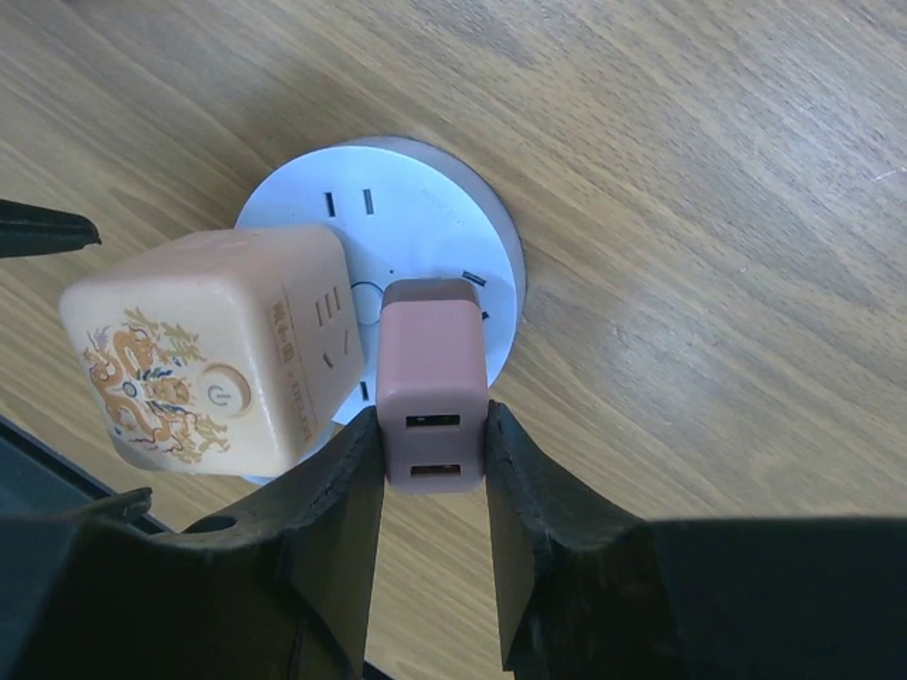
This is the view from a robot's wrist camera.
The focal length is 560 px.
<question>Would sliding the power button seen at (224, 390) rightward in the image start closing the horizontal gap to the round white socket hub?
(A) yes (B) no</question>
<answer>A</answer>
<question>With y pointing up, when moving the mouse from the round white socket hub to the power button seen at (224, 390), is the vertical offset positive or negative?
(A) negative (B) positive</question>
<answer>A</answer>
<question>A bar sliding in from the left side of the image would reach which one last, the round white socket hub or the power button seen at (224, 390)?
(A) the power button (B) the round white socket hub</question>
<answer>B</answer>
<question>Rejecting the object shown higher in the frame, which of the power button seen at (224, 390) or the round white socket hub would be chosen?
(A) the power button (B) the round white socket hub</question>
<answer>A</answer>
